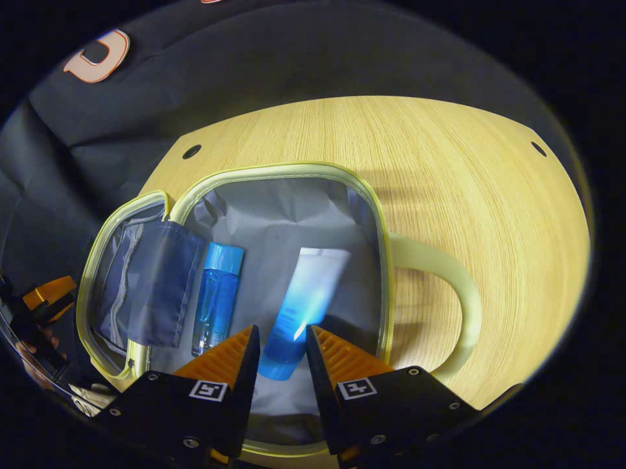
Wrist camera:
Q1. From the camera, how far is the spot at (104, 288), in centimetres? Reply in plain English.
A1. Seen from the camera, the spot at (104, 288) lies at a depth of 18cm.

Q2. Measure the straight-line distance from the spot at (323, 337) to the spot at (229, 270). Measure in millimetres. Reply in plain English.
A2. As the crow flies, the spot at (323, 337) to the spot at (229, 270) is 116mm.

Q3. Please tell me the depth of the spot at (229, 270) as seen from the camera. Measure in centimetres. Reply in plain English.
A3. The distance between the lens and the spot at (229, 270) is 19cm.

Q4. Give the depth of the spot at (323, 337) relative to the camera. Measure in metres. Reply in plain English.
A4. The spot at (323, 337) lies at roughly 0.12m from the camera.

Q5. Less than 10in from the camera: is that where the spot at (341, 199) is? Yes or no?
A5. yes

